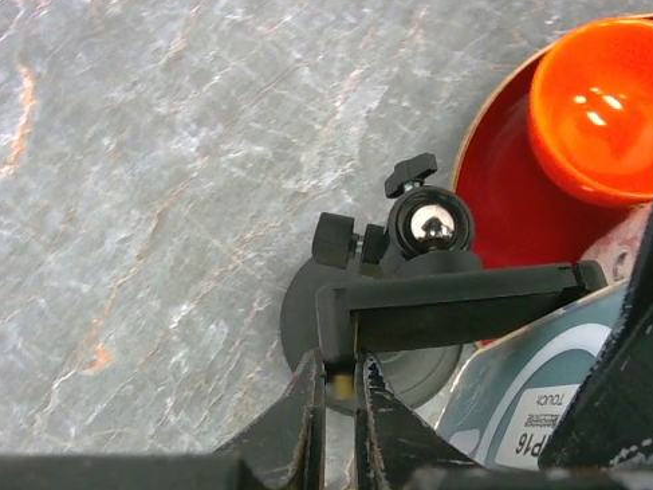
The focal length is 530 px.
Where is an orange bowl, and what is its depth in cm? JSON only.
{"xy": [610, 82], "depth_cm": 31.4}
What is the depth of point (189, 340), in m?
0.333
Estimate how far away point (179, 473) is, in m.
0.035
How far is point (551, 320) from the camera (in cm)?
13.9
